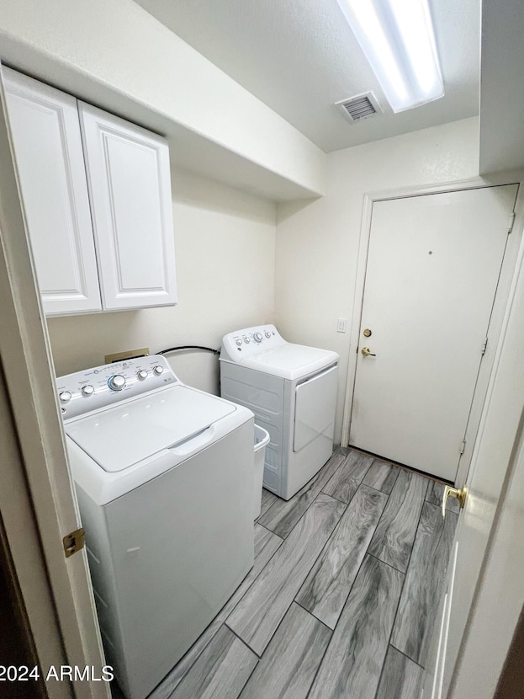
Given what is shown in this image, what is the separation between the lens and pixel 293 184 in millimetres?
2004

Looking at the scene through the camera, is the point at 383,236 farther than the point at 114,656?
Yes

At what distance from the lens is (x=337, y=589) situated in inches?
56.3

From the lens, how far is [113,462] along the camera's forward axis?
3.06ft

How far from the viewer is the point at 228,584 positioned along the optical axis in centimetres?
134

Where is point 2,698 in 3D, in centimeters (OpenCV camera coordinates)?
(-58, 77, 64)

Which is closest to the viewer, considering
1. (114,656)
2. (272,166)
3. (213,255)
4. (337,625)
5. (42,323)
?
(42,323)

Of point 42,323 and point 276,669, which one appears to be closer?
point 42,323

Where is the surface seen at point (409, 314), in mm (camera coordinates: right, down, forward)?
(1093, -261, 2108)

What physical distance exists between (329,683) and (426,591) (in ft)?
2.11

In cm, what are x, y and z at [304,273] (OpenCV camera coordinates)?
(37, -68, 252)

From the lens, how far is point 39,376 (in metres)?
0.51

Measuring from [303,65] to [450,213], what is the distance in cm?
125

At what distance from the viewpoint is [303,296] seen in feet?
8.42

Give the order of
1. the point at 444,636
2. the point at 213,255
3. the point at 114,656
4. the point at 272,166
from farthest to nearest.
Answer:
the point at 213,255 → the point at 272,166 → the point at 114,656 → the point at 444,636

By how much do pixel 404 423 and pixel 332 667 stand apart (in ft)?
5.15

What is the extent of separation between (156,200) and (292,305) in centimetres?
156

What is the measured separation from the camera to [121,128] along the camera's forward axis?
1.17 meters

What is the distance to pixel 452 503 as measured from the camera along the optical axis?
201cm

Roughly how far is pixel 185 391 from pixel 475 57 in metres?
2.03

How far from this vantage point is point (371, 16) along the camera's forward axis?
1.05 m

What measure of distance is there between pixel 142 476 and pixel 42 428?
457 millimetres

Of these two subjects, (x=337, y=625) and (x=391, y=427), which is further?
(x=391, y=427)
